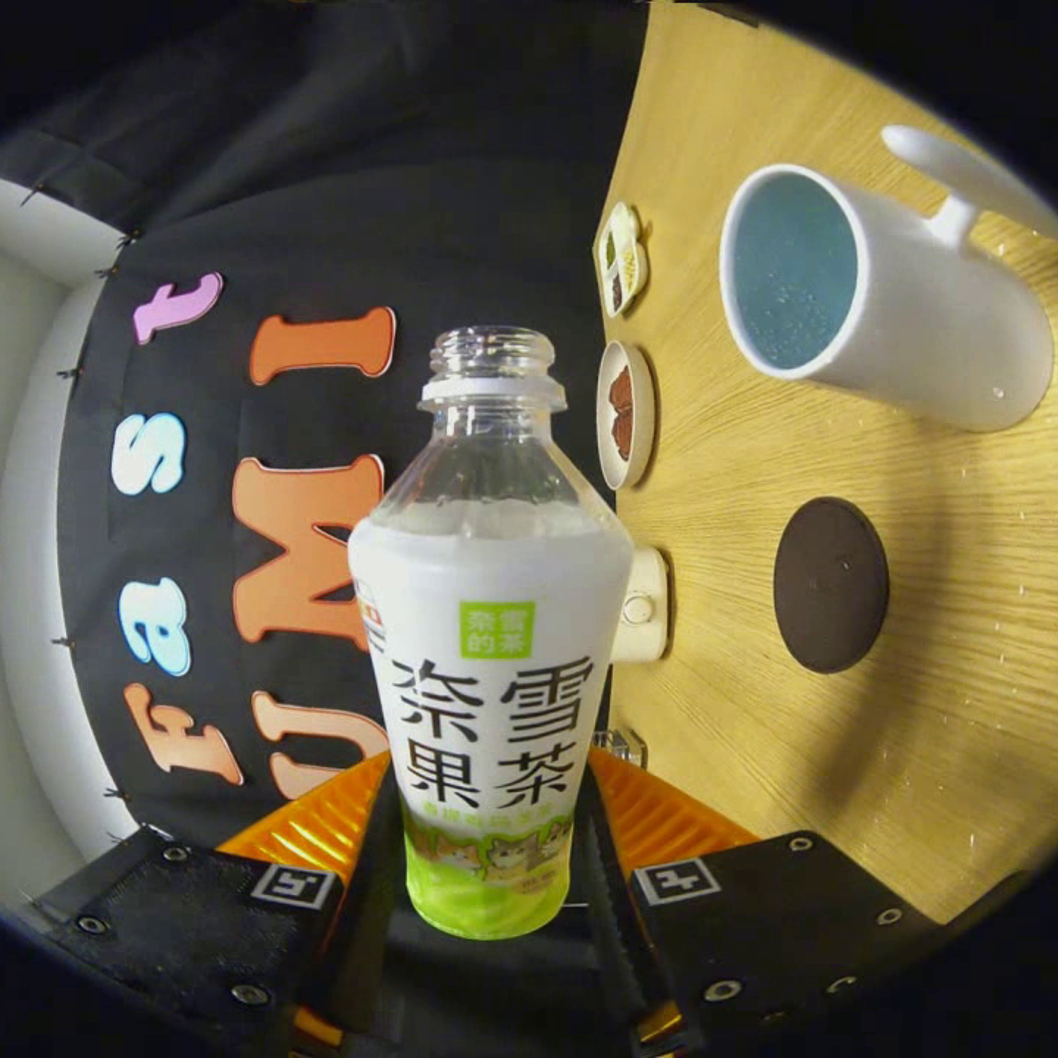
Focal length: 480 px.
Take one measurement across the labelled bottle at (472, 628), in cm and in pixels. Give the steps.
Physical span ≈ 4.9 cm
Endpoints: (360, 606), (609, 655)
Span in pixels = √((609 − 360)² + (655 − 606)²) = 254 px
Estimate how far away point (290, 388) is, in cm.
76.7
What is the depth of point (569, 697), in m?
0.09
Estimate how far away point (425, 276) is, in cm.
74.2
